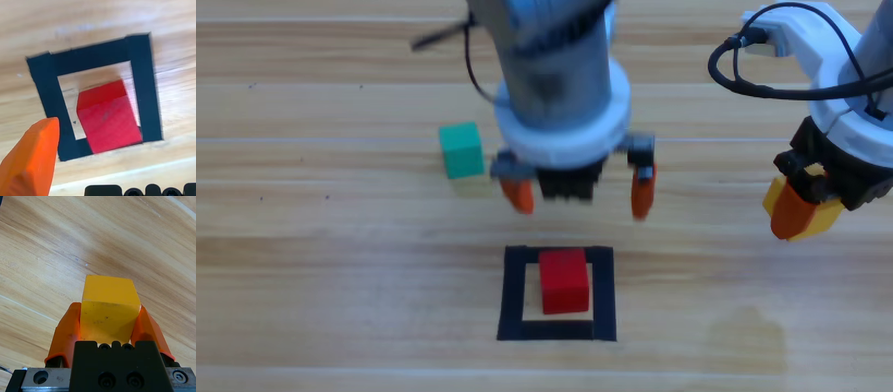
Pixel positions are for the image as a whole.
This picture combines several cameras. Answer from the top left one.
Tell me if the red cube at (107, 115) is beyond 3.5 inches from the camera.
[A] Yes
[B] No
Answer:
[A]
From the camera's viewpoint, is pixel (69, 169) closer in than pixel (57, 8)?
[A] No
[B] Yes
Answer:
[A]
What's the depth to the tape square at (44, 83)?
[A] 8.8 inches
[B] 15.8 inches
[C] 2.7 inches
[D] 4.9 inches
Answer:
[A]
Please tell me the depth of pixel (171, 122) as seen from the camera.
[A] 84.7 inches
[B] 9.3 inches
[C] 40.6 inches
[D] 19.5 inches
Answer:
[B]
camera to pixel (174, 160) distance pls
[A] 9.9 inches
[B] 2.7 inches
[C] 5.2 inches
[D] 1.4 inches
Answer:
[A]
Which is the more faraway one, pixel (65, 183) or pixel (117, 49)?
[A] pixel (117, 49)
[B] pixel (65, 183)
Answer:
[B]
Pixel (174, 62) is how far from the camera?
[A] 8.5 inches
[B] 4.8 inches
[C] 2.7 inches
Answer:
[A]
